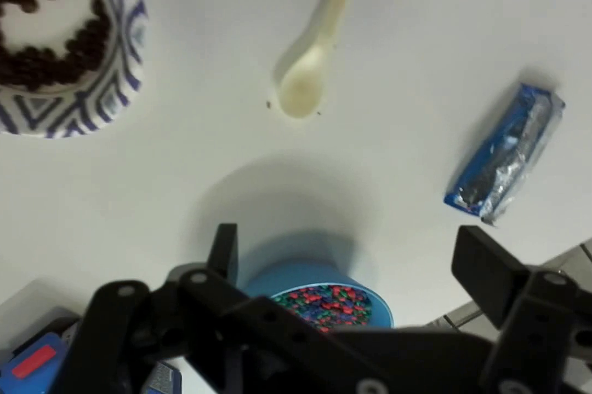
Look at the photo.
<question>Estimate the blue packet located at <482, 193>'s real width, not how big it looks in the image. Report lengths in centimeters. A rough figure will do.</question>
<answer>Something like 5 cm.</answer>
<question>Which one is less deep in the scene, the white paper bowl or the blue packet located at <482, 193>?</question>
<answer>The white paper bowl sits closer.</answer>
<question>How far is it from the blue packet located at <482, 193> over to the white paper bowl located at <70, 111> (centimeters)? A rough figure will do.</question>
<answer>approx 37 cm</answer>
